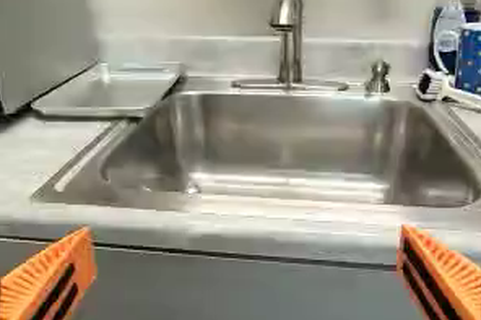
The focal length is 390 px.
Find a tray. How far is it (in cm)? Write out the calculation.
Location: (106, 91)
Endpoints: (51, 90), (168, 90)
Apparent size = 168 - 51 = 117 px
Actual size ≈ 23.5 cm
Depth = focal length × actual size / apparent size = 390 × 23.5 / 117 = 78.3 cm
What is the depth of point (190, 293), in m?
0.481
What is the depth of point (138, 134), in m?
0.686
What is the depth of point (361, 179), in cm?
85.5
